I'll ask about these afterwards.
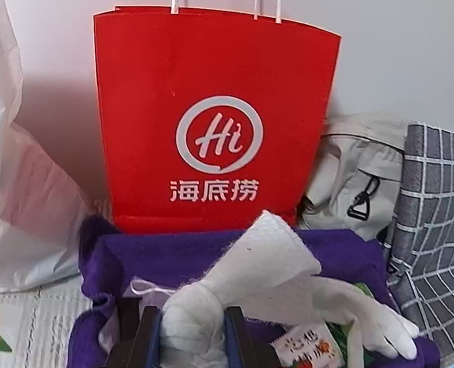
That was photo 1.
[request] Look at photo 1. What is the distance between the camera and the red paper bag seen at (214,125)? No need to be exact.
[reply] Approximately 0.30 m
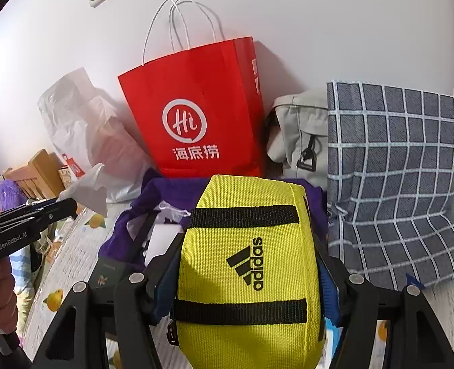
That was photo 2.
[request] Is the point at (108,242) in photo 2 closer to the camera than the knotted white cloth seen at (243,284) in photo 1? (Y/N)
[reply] N
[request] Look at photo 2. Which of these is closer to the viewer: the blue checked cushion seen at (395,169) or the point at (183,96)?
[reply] The blue checked cushion seen at (395,169)
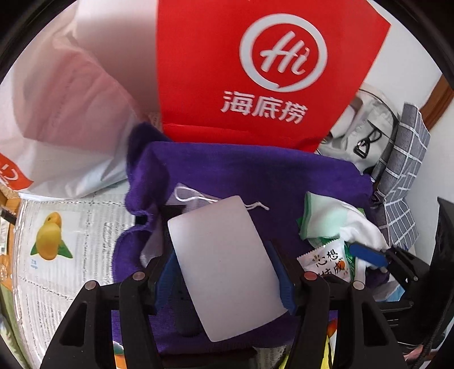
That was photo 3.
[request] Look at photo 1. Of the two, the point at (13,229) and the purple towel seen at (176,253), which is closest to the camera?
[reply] The point at (13,229)
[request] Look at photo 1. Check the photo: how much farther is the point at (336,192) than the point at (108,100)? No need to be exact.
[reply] Approximately 0.14 m
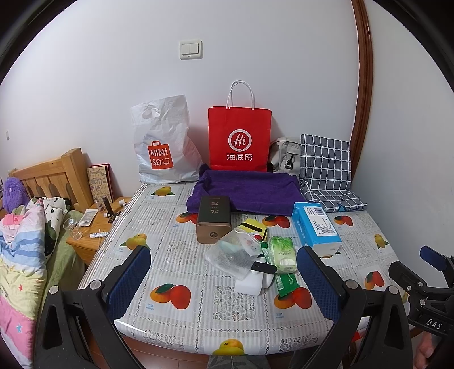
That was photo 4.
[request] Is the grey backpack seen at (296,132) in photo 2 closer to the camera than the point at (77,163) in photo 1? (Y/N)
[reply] Y
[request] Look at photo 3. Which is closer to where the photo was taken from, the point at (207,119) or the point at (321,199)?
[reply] The point at (207,119)
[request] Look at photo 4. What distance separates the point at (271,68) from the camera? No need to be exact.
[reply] Approximately 0.55 m
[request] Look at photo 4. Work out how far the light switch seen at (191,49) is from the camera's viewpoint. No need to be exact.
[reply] Approximately 0.49 m
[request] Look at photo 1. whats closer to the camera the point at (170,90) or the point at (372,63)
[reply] The point at (170,90)
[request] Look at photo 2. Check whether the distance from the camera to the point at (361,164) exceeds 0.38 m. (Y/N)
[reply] N
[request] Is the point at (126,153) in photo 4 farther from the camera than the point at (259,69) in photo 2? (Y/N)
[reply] Y
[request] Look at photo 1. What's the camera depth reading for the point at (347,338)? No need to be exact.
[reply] Approximately 0.27 m
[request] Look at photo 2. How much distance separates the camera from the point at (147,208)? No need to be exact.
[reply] Approximately 0.42 m
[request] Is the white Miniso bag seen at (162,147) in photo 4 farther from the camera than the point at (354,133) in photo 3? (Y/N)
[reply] Y
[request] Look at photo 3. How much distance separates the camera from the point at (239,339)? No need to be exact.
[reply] Approximately 0.11 m
